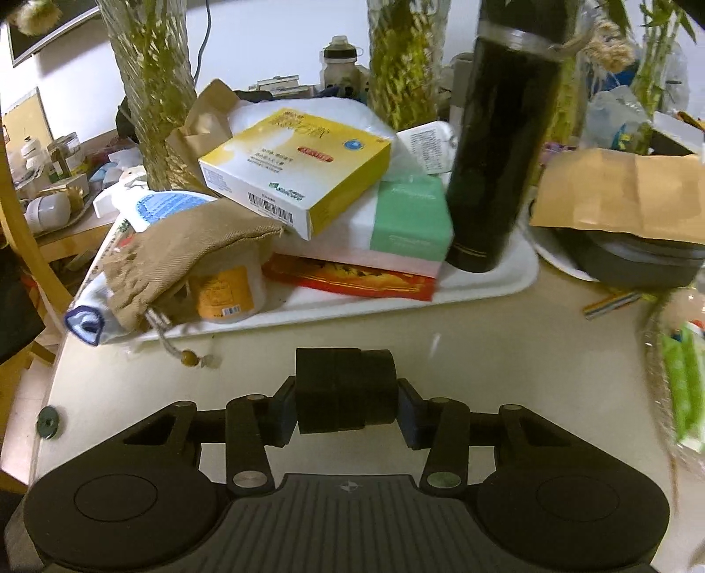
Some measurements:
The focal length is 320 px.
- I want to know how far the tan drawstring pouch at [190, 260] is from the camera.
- Around 7 in
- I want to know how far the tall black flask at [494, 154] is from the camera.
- Around 8 in
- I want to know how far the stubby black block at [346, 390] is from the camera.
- Around 5 in
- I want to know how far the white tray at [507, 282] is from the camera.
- Around 10 in
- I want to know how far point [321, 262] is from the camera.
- Around 11 in
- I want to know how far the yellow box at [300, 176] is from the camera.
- Around 8 in
